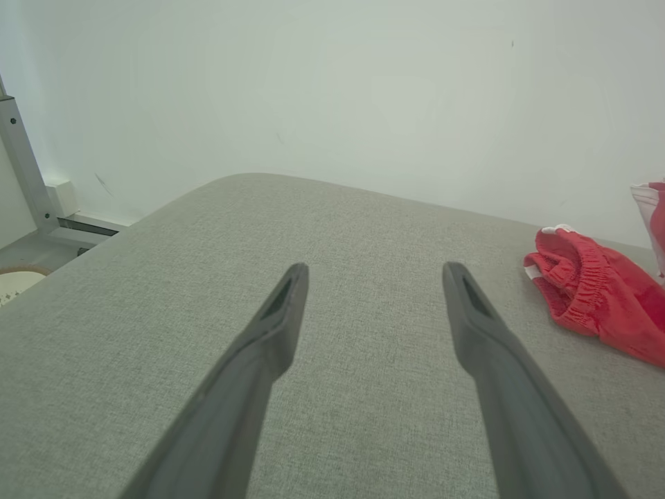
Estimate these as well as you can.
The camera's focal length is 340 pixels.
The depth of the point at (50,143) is 88.1 cm.
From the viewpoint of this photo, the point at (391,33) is 56.6 cm away.
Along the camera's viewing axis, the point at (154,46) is 69.5 cm out.
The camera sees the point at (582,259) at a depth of 25.9 cm.
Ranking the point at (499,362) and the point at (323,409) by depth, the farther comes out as the point at (323,409).
